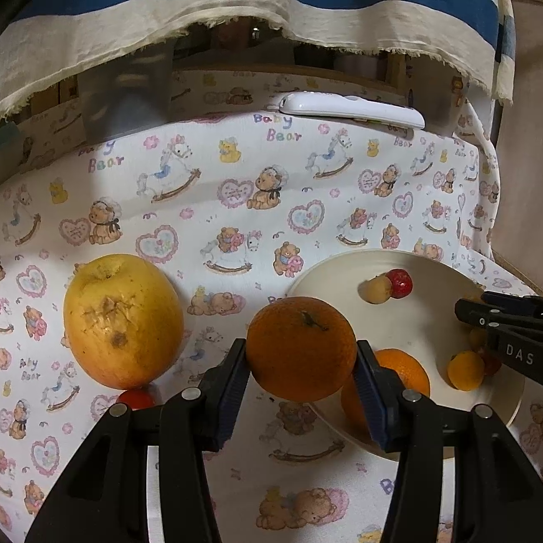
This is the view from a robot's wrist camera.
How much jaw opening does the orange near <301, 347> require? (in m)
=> I'd say 0.046 meters.
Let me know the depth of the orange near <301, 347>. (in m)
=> Approximately 0.096 meters.
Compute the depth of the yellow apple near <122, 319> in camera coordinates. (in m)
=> It's about 0.111 meters away.
